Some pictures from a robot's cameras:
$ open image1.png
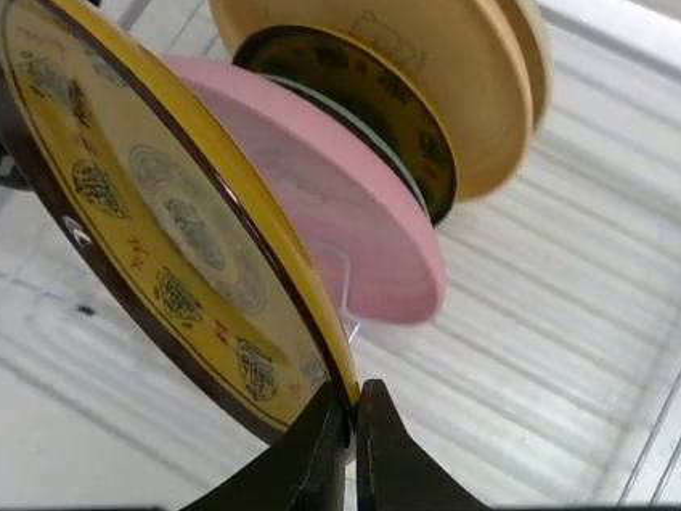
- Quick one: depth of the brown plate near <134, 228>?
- 0.209 metres
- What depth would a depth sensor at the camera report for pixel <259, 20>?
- 0.367 metres
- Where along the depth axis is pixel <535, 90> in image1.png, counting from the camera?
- 0.308 metres
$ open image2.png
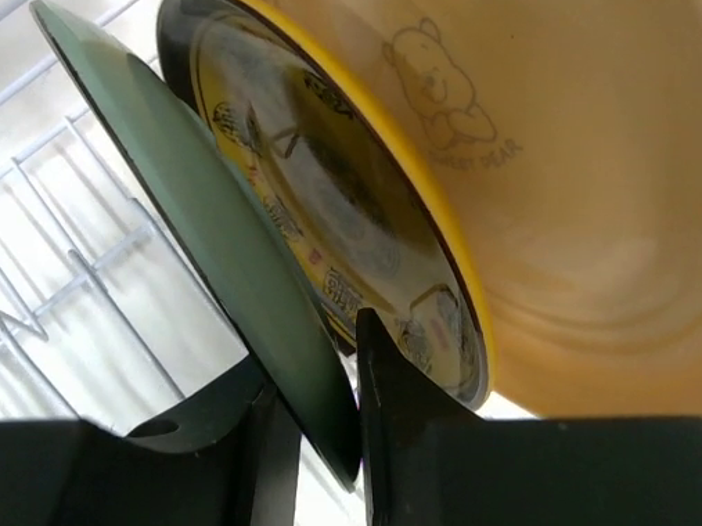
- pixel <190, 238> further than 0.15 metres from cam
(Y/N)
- N
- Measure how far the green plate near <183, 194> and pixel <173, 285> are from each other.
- 0.172 metres
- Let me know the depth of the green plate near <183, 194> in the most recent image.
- 0.087 metres
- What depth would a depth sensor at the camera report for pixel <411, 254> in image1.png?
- 0.274 metres
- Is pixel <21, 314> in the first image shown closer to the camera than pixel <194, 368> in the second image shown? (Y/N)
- N
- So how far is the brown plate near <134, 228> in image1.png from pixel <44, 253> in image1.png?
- 0.277 metres
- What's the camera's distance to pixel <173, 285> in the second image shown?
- 0.249 metres
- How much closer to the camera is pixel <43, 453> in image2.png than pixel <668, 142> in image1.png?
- 0.406 metres
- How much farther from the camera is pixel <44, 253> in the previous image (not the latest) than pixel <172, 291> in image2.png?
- 0.200 metres
